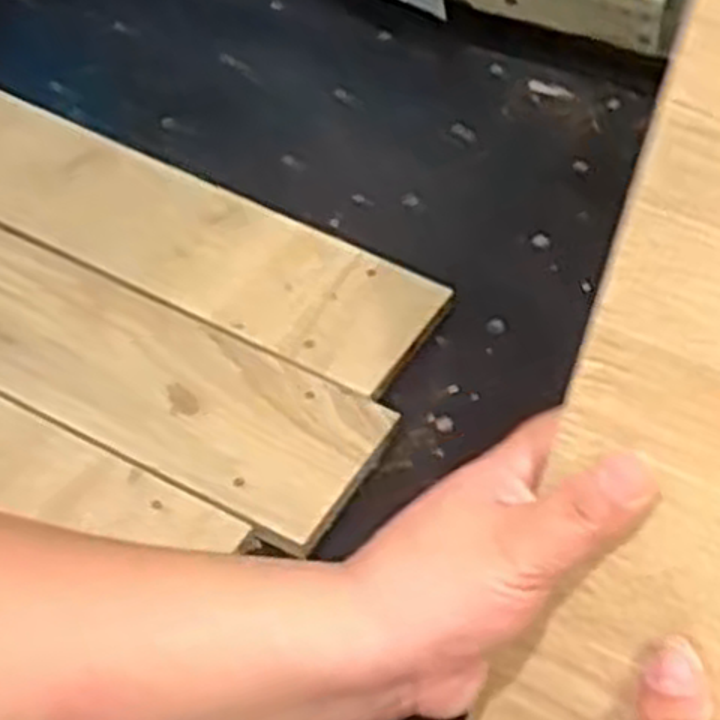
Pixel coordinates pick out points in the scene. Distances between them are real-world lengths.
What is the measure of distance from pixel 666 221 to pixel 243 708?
7.74 inches

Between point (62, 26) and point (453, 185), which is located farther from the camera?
point (62, 26)

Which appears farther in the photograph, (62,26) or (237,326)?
(62,26)

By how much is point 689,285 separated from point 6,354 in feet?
1.23

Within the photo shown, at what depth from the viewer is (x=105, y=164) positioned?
2.219 feet

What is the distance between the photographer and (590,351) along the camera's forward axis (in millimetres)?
348

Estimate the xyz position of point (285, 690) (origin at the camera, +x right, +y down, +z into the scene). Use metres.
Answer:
(-0.023, 0.104, 0.349)

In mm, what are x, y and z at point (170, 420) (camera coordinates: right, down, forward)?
(-92, 31, 562)

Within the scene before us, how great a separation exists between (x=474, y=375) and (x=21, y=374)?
0.23 meters

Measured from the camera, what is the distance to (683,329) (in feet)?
1.08

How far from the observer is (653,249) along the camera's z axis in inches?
13.10

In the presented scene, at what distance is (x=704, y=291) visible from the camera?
32.5cm

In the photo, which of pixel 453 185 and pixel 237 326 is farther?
pixel 453 185

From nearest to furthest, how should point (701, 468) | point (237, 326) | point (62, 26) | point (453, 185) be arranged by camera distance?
point (701, 468), point (237, 326), point (453, 185), point (62, 26)

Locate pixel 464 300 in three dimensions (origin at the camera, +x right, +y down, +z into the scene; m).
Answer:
(0.058, -0.031, 0.626)

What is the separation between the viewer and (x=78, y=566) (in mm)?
375

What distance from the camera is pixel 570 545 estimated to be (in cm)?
34.1

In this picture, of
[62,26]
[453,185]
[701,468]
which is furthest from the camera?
[62,26]

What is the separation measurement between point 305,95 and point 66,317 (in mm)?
238

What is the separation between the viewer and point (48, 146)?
683 mm

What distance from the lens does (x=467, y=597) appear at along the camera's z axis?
343 millimetres

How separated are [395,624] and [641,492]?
86mm

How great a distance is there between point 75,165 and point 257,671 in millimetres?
407
